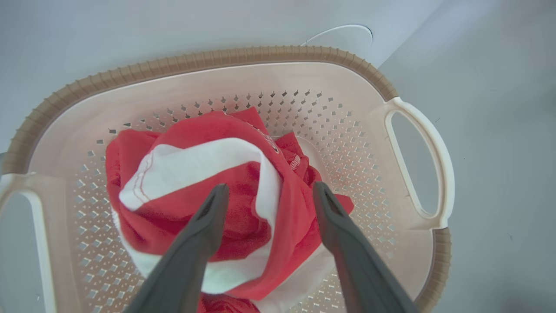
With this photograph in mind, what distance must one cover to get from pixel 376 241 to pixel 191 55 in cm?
24.8

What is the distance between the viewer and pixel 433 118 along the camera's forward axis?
416mm

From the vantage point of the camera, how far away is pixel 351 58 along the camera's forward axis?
19.0 centimetres

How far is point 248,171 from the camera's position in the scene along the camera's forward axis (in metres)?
0.133

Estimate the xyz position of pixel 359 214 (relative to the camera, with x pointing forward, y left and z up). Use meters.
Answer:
(0.241, -0.093, -0.056)

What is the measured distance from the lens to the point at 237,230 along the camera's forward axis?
0.131 meters

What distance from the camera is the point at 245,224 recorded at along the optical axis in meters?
0.131

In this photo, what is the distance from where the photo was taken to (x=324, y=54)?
0.193 metres

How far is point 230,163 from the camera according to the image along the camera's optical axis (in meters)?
0.131

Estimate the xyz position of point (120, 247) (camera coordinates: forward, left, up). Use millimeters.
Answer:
(193, 150, -77)

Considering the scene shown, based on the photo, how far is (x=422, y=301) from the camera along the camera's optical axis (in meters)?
0.157

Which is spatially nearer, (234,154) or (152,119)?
(234,154)

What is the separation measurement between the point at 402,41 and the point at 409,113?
0.402ft

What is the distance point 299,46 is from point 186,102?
5.01 inches

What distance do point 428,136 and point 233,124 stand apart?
151 mm

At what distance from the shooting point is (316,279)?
0.691ft

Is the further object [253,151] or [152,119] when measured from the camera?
[152,119]

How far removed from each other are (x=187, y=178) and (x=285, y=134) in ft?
0.604

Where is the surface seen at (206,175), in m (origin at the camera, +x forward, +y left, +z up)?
(0.131, 0.044, -0.006)

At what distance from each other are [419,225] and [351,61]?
0.159 meters
